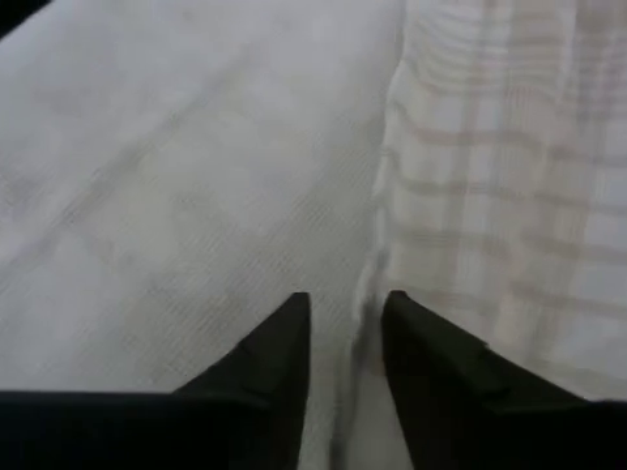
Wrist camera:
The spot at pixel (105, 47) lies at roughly 14 cm from the camera.
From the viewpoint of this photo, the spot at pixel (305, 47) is 16 cm away.
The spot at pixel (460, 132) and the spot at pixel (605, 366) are 9 cm apart.
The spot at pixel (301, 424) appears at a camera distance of 9 cm.
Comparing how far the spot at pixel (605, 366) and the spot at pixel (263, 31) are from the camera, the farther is the spot at pixel (263, 31).
